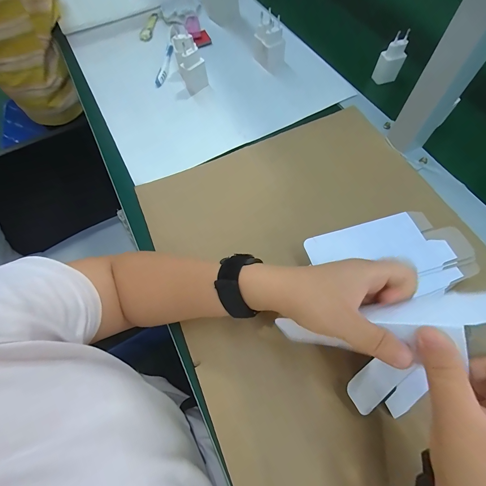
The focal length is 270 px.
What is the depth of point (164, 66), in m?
0.522
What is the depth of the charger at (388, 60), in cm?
47.7
